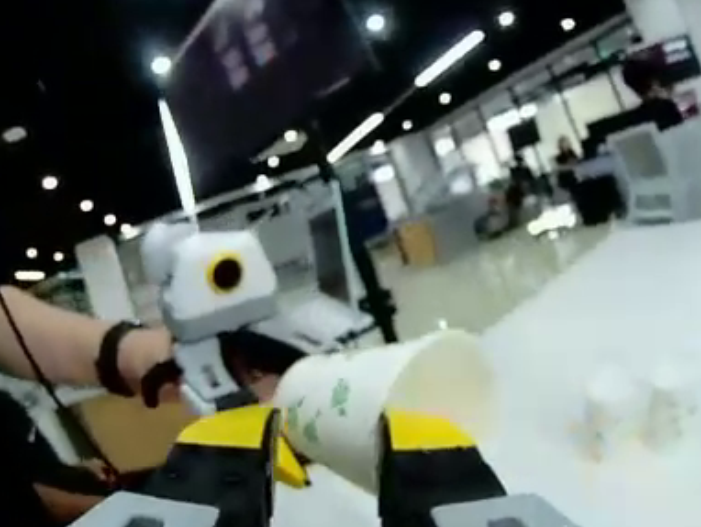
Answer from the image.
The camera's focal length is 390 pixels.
Operator: Say the depth of the spot at column 525, row 81. (in m) No need to be exact. Leave out the unit.
Robot: 4.6
Operator: depth from camera for the spot at column 496, row 274
(in m) No need to be exact. Leave out the unit.
Robot: 4.0
Operator: Tell me the depth offset from the spot at column 522, row 122 to the spot at column 268, row 166. (in m) No need to be exact. Leave out the unit.
Robot: 1.4
Operator: camera to the spot at column 571, row 92 distance pls
(in m) No need to be exact. Leave out the unit.
Robot: 4.4
Operator: quick q: the spot at column 428, row 461 under 0.16 meters from the cam? Write 1 for yes and 0 for no.
Robot: 1
Operator: What is the distance between the spot at column 571, row 92 and the spot at column 237, row 480, measured point to point? (in m) No need to be exact. Leave out the unit.
Robot: 5.8
